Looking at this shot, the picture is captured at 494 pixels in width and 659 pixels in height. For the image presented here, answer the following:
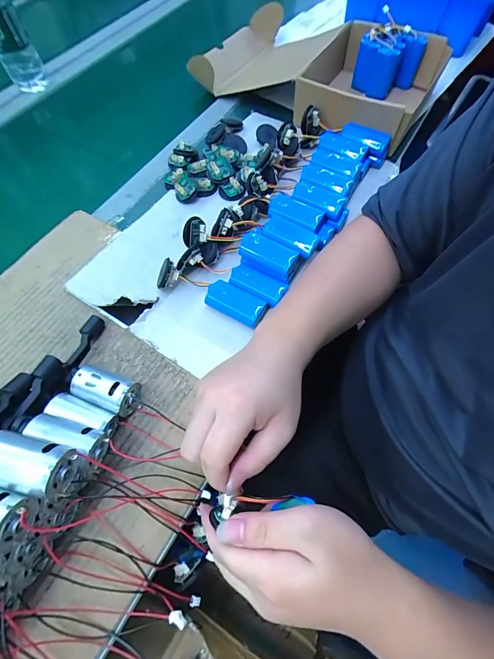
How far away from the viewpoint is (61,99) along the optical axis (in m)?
0.634

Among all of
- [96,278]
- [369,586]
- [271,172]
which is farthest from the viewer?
[271,172]

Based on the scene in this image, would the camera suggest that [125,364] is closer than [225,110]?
Yes

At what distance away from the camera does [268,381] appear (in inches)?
9.41

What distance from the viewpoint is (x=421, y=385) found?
0.977 ft

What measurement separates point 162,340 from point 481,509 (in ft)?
1.080

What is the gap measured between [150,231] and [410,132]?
44.5cm

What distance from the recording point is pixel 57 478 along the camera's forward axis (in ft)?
0.724

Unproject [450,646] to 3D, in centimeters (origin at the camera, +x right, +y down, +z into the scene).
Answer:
(12.4, 19.3, 19.1)

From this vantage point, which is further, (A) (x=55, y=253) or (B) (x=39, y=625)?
(A) (x=55, y=253)

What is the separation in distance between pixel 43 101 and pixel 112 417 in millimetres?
667

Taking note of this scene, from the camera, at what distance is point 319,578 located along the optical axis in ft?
0.609

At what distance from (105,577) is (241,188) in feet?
1.528

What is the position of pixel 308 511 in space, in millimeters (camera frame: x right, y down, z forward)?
(42, 124, 212)

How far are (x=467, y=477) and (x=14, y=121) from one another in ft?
2.768

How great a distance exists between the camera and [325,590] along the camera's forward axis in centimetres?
18.4

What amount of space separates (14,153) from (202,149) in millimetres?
395

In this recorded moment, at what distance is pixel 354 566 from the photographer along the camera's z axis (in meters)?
0.195

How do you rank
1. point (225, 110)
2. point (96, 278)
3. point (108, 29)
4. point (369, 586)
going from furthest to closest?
point (108, 29) → point (225, 110) → point (96, 278) → point (369, 586)

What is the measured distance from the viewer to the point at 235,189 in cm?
45.2

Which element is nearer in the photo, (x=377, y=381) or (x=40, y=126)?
(x=377, y=381)

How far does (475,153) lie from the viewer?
0.235 metres

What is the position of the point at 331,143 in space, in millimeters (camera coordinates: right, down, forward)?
(123, -270, 454)
